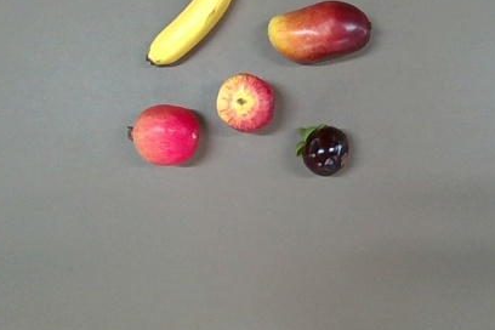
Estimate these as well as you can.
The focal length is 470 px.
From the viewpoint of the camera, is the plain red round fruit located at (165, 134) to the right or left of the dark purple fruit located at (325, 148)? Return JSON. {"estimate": "left"}
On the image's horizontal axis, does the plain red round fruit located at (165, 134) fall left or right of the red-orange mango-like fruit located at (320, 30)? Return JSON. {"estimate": "left"}
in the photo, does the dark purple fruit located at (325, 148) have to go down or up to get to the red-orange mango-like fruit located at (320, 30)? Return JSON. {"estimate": "up"}
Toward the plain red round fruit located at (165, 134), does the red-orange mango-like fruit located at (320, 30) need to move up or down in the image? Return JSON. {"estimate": "down"}
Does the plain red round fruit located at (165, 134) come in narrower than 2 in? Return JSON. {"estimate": false}
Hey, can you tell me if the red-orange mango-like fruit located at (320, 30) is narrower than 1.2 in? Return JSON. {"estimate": false}
